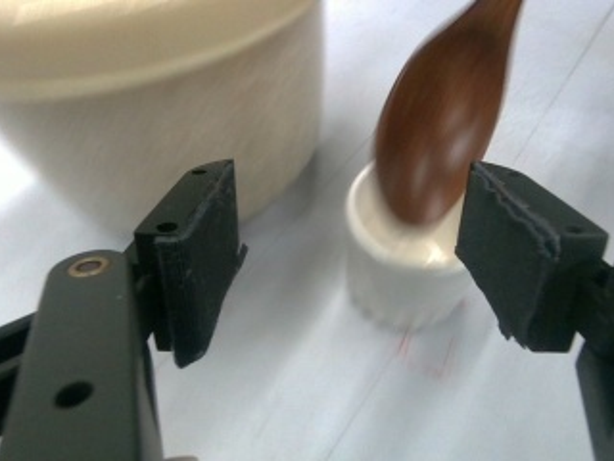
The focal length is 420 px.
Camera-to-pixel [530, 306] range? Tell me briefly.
In camera coordinates, pixel [530, 306] has a depth of 8.2 centimetres.
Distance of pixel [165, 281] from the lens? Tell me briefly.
Pixel [165, 281] appears at a camera distance of 8.1 centimetres.
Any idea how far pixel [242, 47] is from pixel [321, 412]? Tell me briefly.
The vector from pixel [242, 47] to pixel [321, 412] has a length of 16.4 centimetres.
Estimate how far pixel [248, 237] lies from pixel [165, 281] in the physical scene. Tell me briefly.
Pixel [165, 281] and pixel [248, 237] sit about 17.6 centimetres from each other.
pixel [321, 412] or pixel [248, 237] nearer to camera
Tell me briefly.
Of pixel [321, 412] and pixel [248, 237], the camera is closer to pixel [321, 412].
